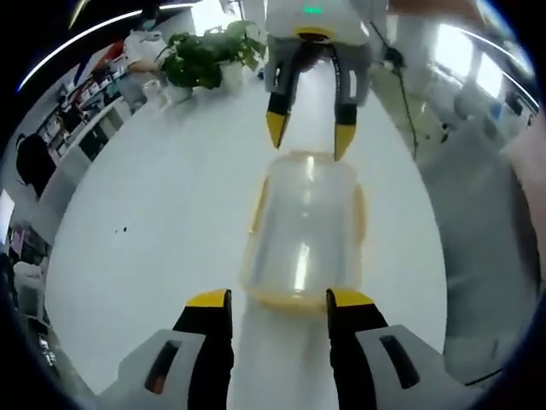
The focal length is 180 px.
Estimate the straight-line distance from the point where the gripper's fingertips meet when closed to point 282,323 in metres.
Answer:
0.106

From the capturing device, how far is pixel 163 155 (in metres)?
0.380

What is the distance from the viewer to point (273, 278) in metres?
0.213

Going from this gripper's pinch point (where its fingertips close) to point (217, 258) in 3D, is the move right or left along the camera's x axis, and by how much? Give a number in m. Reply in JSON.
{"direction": "left", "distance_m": 0.081}

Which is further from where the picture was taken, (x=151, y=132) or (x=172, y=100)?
(x=172, y=100)

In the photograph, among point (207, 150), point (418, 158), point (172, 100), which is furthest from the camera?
point (418, 158)

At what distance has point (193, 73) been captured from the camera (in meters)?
0.434

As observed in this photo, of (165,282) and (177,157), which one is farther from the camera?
(177,157)

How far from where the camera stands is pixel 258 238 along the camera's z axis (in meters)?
0.245

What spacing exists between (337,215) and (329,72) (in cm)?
73.3

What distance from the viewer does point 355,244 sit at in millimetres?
228

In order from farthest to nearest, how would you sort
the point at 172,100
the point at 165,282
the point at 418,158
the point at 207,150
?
the point at 418,158
the point at 172,100
the point at 207,150
the point at 165,282

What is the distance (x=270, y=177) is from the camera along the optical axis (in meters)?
0.303

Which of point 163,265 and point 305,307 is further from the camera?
point 163,265

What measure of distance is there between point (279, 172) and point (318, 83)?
475 millimetres

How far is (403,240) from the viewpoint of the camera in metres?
0.222

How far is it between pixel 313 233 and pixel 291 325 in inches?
4.90

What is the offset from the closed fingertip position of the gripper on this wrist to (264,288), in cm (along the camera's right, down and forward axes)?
(-1.4, 5.2, 8.3)

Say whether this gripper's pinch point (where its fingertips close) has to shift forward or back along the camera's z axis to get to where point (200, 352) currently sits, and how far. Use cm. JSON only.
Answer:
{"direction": "back", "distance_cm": 7.7}

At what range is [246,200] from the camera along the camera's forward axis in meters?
0.282

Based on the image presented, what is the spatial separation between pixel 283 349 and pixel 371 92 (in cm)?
74.3

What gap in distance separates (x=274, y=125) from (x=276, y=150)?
0.153 metres

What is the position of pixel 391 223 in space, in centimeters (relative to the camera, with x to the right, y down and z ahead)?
(17.3, 2.8, 23.9)

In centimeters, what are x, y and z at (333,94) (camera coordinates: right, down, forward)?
(17.6, -35.2, 47.8)

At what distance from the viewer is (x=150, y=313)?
7.27 inches

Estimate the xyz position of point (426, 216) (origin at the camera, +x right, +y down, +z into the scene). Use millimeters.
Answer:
(257, 19, 236)

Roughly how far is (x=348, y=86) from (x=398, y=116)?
103.07 inches
